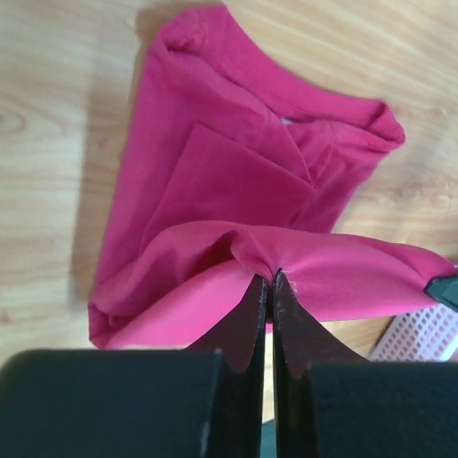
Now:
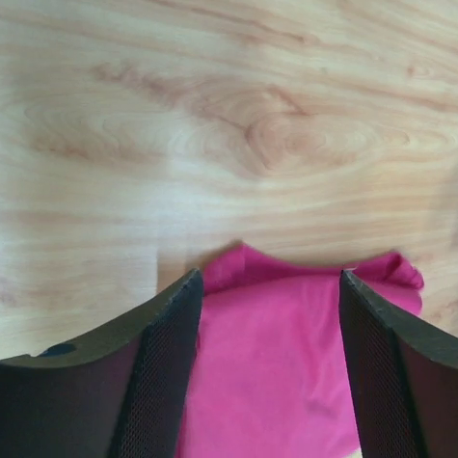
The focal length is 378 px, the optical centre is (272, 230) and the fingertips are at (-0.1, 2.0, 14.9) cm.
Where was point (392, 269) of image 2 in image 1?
[375, 117]
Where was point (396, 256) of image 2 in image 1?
[382, 103]
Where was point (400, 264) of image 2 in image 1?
[383, 112]
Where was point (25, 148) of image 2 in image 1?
out of view
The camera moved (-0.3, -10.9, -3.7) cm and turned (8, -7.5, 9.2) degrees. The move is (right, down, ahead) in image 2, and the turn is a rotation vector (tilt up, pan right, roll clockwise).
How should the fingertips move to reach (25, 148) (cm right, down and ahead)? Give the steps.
In image 1: out of view, so can't triangulate
Depth by eye ≈ 17.3 cm
Right of the camera ≈ -11.5 cm
Down from the camera ≈ -3.8 cm
From the fingertips = (right, down, depth) - fingertips = (-11.5, -3.8, 17.3) - (-0.1, 2.0, 14.9) = (-11.4, -5.8, 2.4) cm
Would closing now pinch that exact spot? no
